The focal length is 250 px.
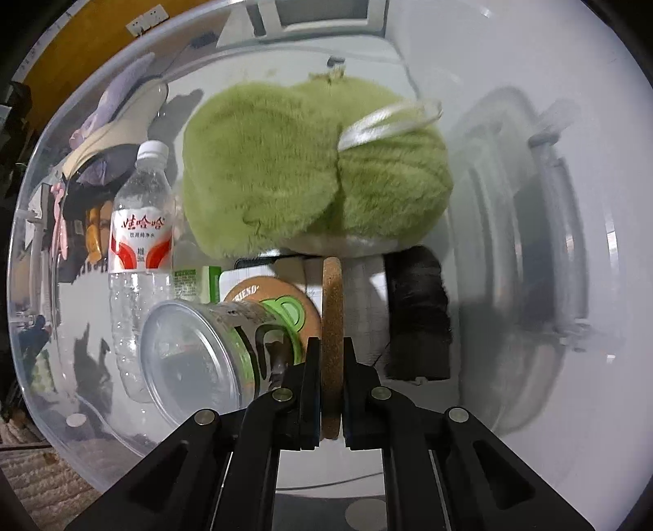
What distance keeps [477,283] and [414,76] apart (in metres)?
0.284

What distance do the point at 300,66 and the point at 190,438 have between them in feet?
1.325

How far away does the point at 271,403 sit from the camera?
70 millimetres

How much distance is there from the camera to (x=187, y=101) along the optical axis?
27.2cm

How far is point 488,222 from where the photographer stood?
19.4cm

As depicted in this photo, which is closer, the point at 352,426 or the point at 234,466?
the point at 234,466

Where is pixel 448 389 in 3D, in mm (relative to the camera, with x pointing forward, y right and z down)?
(228, 126, 114)

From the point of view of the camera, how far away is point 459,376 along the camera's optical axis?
226 millimetres

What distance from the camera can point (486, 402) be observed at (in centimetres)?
20.1

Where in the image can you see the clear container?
(194, 361)

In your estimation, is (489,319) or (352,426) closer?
(352,426)

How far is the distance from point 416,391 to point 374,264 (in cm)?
14.9

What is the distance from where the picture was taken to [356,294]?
0.172 meters

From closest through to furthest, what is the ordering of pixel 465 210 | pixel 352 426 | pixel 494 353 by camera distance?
pixel 352 426 < pixel 494 353 < pixel 465 210

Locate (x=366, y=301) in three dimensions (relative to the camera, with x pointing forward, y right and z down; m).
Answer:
(0.172, 0.025, 0.014)

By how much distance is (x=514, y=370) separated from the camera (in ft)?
0.534

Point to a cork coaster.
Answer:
(332, 327)

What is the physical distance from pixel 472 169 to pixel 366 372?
0.222 meters

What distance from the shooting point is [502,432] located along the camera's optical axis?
166 millimetres
